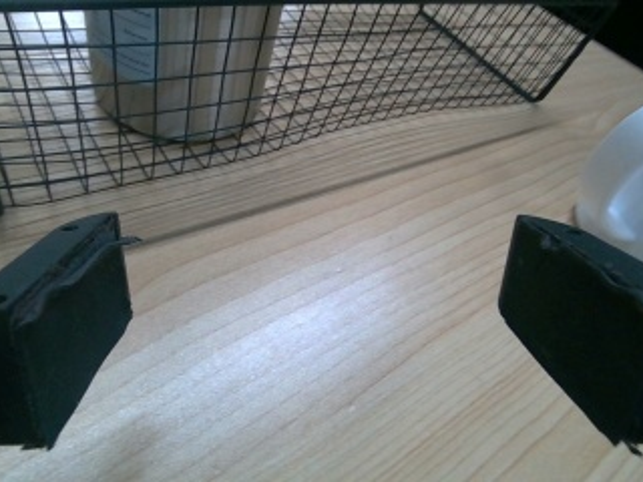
(1) What distance separates pixel (431, 338) from pixel (143, 209)?
[1] 203 mm
[2] 130 mm
Solution: [2]
(2) How far back from the lens is pixel (431, 338)?
[1] 275 mm
[2] 648 mm
[3] 423 mm
[4] 179 mm
Solution: [4]
(3) Which is nearest the camera out of pixel (9, 436) and pixel (19, 252)?
[1] pixel (9, 436)
[2] pixel (19, 252)
Solution: [1]
(4) I want to know how far pixel (105, 376) is from the camera.
[1] 262 mm
[2] 133 mm
[3] 1014 mm
[4] 516 mm
Solution: [2]
(5) Distance of pixel (501, 270) from camera < 500 mm?
[1] No
[2] Yes
Solution: [2]
(6) Distance between pixel (213, 406) and pixel (19, 252) please
[1] 91 mm
[2] 198 mm
Solution: [1]
